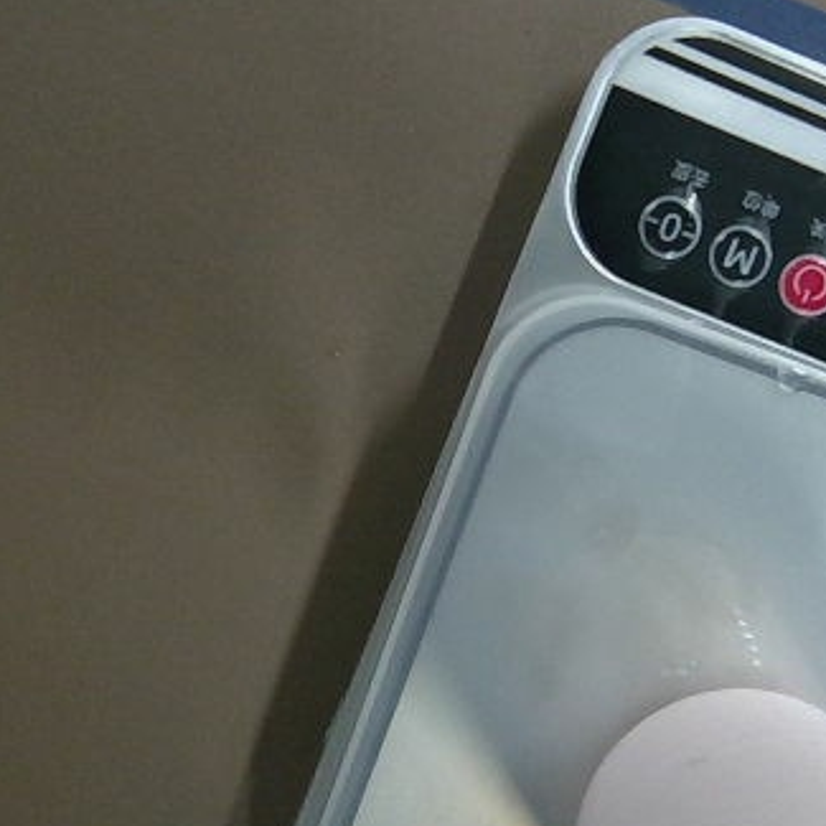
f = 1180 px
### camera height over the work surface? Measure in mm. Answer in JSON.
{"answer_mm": 241}

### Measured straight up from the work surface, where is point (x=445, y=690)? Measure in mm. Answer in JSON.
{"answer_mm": 33}

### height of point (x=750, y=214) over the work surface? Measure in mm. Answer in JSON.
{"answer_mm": 19}

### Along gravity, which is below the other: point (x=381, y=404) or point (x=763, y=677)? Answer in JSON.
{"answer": "point (x=381, y=404)"}

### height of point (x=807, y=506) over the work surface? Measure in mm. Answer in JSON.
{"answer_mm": 31}

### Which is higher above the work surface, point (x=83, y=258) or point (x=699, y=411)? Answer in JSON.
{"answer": "point (x=699, y=411)"}

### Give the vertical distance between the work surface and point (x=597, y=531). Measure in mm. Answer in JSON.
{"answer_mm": 32}

